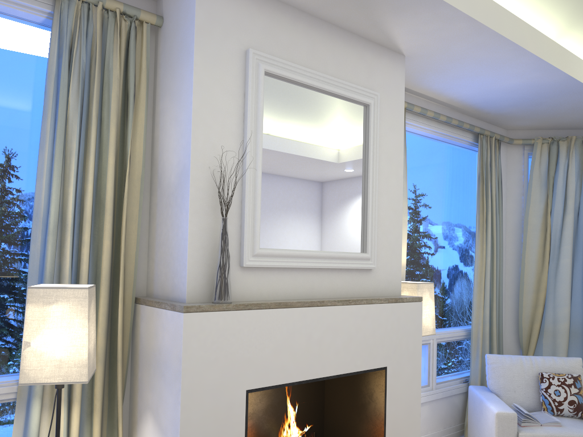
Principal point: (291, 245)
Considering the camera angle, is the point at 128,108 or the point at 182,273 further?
the point at 128,108

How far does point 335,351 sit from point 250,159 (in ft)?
3.18

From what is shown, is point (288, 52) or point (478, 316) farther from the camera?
point (478, 316)

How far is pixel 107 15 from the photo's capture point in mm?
2135

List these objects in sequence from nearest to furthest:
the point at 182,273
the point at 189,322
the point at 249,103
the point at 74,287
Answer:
1. the point at 74,287
2. the point at 189,322
3. the point at 182,273
4. the point at 249,103

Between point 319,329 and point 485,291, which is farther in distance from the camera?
point 485,291

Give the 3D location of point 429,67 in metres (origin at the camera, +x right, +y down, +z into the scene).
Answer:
(0.83, -1.07, 3.03)

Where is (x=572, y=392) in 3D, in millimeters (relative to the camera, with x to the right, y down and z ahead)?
(1813, 951, 3253)

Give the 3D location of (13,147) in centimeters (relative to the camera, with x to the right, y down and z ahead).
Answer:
(-112, -40, 203)

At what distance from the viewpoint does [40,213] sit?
199cm

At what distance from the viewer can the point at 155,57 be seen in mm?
2328

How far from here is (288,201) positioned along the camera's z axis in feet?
7.60

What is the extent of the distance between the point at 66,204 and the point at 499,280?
3.32 m

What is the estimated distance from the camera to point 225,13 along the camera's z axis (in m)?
2.13

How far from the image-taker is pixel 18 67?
2046mm

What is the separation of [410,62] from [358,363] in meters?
1.77

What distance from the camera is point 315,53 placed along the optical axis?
2.44 metres

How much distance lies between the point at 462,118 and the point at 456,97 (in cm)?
43

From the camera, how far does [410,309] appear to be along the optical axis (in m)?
2.72

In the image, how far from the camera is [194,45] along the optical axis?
2.03 metres

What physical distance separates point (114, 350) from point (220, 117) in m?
1.09

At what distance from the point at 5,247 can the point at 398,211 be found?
6.34 feet

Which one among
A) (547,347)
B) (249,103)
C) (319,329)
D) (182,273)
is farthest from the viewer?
(547,347)
